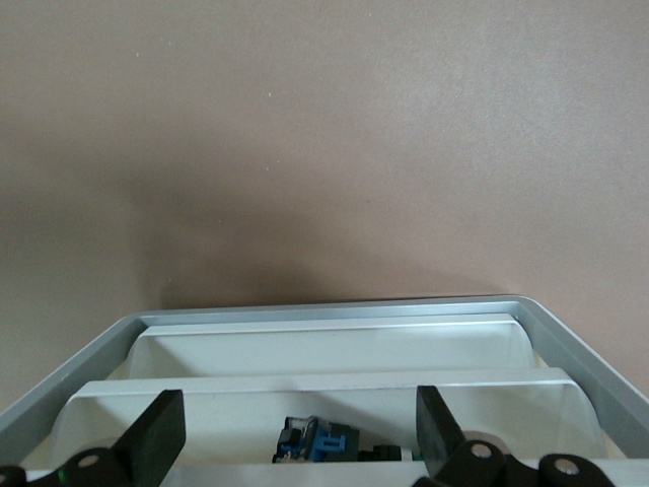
What is the depth value of the drawer at <335, 401>?
Answer:
19.5 cm
How distant is the drawer at <335, 401> from the spot at <198, 437>?
Answer:
7.8 cm
Distance from camera: which is greater, the spot at <113, 357> or the spot at <198, 437>?
Answer:
The spot at <113, 357>
Can you tell if the spot at <564, 244> is more than 63 cm away from the camera? True or false?
Answer:
False
